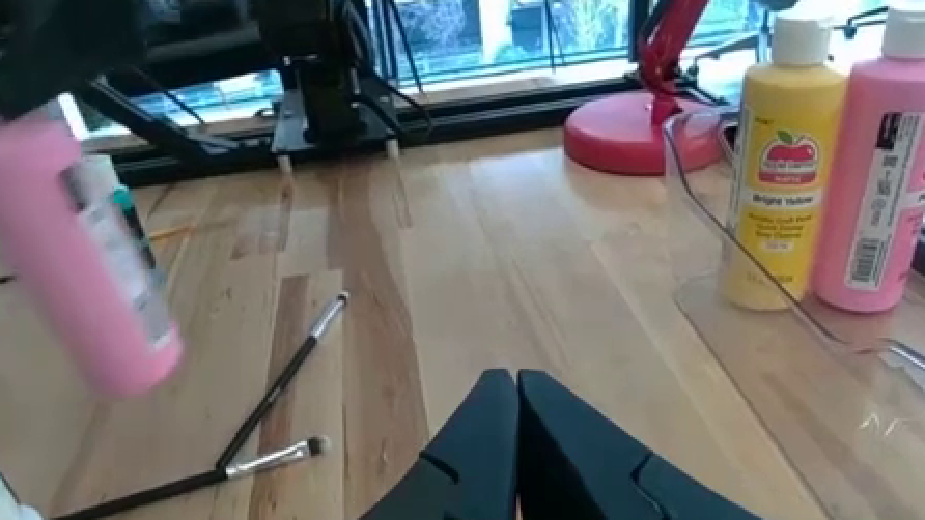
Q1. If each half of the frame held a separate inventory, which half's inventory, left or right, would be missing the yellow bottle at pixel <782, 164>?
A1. left

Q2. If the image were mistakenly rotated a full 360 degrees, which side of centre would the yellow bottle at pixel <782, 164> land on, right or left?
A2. right

